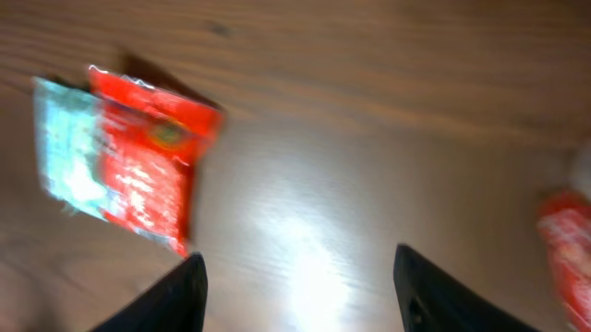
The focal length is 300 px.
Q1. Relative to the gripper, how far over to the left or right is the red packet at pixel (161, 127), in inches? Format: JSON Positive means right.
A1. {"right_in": -4.6}

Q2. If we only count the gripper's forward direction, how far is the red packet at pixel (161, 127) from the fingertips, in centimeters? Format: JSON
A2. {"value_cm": 18.0}

